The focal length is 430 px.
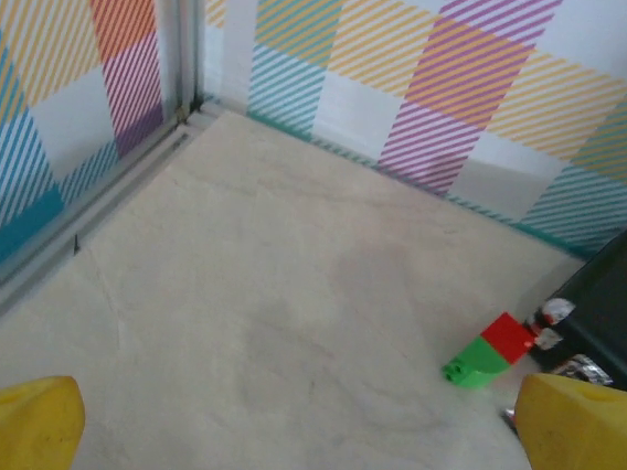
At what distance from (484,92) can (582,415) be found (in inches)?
15.81

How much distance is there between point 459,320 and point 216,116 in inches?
13.96

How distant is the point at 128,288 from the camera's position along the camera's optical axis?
1.122 ft

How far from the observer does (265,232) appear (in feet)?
1.336

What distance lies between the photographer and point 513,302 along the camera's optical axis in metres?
0.413

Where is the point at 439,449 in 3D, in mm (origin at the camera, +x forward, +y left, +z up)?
(312, -91, -154)

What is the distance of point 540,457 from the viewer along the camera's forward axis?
0.288 ft

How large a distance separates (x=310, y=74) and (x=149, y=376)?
34.4cm

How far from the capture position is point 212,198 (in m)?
0.420

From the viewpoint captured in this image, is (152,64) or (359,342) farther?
(152,64)

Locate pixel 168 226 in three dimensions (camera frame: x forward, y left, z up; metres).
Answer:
(0.388, 0.132, 0.008)

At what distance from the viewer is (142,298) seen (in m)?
0.339

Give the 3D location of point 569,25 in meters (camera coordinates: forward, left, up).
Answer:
(0.363, -0.210, 0.172)

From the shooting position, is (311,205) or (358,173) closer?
(311,205)

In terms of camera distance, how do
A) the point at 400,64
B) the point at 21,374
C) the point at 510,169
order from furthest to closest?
the point at 510,169
the point at 400,64
the point at 21,374

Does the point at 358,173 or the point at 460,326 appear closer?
the point at 460,326

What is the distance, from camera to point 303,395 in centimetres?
31.7

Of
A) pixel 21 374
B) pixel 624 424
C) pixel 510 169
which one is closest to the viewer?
pixel 624 424

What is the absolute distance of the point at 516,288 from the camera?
424 mm

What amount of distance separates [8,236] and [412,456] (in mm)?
384

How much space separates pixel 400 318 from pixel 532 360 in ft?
0.380

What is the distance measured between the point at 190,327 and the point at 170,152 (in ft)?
0.731

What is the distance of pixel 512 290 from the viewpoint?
1.382 ft
